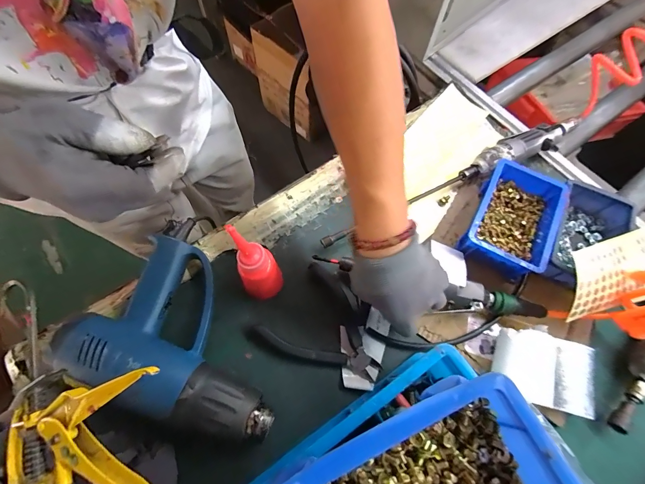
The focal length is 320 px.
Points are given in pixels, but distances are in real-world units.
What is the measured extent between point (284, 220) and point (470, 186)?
293 millimetres

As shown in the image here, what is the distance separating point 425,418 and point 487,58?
71.7 cm

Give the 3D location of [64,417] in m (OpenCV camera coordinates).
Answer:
(-0.207, 0.141, 0.256)

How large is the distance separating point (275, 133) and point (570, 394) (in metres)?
1.540

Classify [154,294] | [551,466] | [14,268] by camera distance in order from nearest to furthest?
[551,466] < [154,294] < [14,268]

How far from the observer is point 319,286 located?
42.1cm

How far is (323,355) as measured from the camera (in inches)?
15.12

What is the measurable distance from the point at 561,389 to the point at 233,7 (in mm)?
1630

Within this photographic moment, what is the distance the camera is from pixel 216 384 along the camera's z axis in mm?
327

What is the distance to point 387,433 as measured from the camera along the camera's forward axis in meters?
0.230

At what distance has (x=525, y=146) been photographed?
48.2 cm

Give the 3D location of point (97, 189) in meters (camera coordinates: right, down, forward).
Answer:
(-0.148, -0.035, 0.211)

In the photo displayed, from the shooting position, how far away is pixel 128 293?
412mm

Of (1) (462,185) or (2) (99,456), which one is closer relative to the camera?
(2) (99,456)

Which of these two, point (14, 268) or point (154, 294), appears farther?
point (14, 268)

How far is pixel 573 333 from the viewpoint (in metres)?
0.413

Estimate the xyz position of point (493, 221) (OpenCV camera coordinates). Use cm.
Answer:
(23.4, -2.8, 43.8)

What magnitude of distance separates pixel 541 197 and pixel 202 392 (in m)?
0.498

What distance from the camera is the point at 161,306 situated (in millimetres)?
376

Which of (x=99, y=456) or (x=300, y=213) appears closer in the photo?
(x=99, y=456)

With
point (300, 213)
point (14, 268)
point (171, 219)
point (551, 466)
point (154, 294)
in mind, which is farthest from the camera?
point (14, 268)

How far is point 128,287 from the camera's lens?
1.370ft

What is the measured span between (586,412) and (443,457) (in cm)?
22.5
